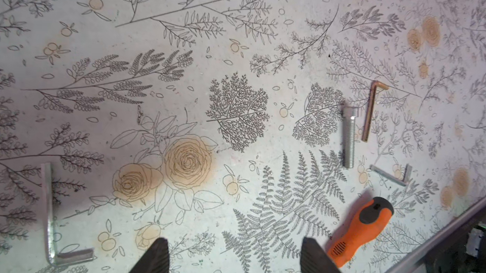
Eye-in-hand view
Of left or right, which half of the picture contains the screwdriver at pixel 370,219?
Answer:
right
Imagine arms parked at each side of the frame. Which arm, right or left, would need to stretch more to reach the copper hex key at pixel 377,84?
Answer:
left
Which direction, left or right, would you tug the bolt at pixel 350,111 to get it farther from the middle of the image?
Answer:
right
